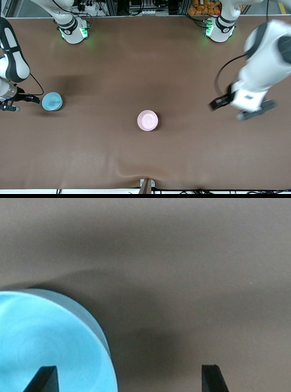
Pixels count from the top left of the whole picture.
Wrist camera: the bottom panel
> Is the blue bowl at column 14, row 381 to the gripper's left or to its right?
left
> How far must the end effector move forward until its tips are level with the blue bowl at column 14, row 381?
8.0 cm
